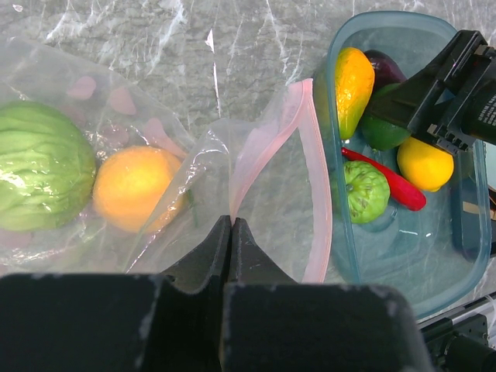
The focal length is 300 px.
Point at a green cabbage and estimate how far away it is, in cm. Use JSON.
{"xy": [47, 158], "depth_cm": 22.0}
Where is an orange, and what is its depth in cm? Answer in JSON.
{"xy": [133, 178], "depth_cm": 24.6}
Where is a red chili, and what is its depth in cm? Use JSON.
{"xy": [405, 193], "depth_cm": 40.9}
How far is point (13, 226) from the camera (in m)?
0.223
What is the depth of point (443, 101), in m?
0.303
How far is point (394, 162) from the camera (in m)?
0.448
